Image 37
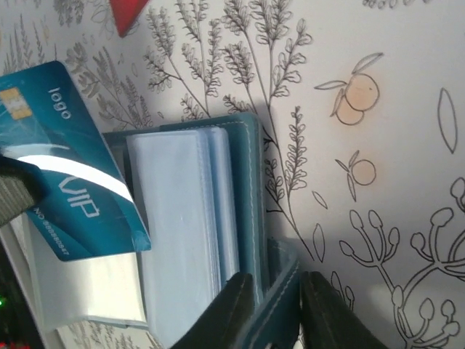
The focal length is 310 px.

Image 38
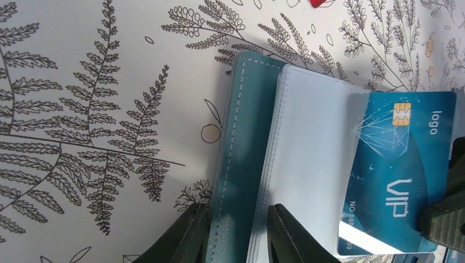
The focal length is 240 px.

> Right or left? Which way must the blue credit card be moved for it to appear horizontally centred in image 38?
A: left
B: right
A
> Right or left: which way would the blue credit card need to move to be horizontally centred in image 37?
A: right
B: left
A
